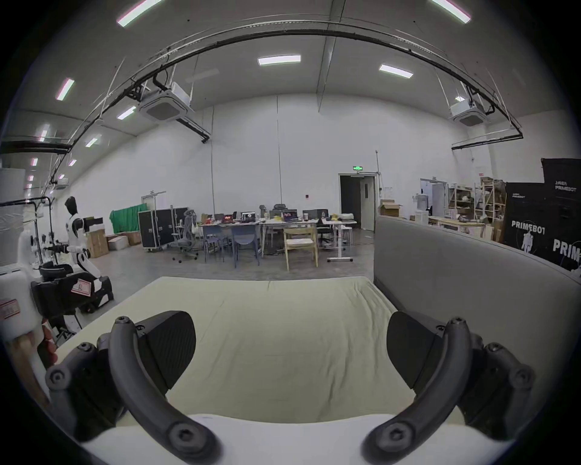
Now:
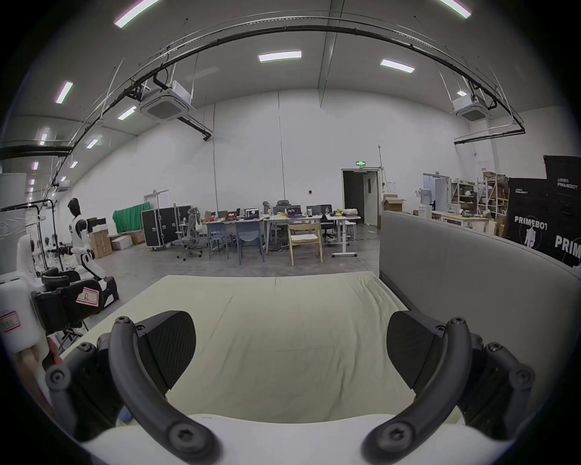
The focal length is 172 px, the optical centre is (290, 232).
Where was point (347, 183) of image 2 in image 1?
[344, 187]
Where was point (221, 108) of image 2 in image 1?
[220, 111]
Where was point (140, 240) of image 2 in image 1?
[136, 241]
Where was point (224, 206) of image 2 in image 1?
[220, 208]
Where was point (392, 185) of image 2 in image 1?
[388, 190]
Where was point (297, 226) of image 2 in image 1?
[292, 230]
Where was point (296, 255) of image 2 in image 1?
[291, 260]
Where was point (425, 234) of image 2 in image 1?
[419, 239]
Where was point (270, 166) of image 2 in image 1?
[267, 169]
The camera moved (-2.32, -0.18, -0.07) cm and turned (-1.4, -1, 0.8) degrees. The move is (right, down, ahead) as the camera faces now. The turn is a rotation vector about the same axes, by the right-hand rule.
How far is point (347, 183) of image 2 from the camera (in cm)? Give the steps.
Same point in image 1: (344, 187)
Lens distortion: small
Corrected for the turn = (344, 187) rotated by (1.4, 1, -0.8) degrees = (347, 181)
Parallax in y = 181 − 183 = -2 px, too small to triangulate
Depth by eye ≈ 657.0 cm
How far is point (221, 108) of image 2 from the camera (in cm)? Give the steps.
Same point in image 1: (220, 111)
Lens distortion: too large to triangulate
Depth by eye ≈ 539.3 cm
